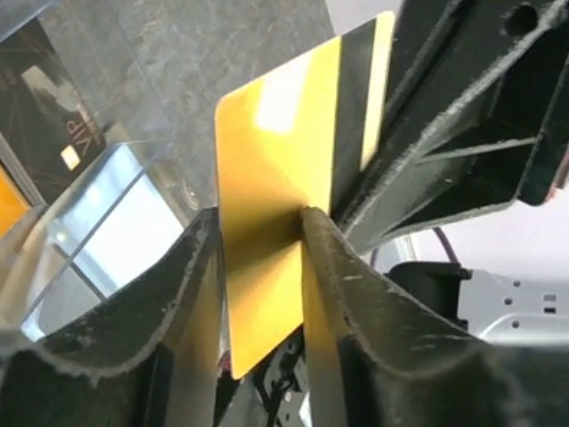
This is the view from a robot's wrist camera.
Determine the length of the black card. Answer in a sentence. The longest measurement of the black card is around 3.1 inches.
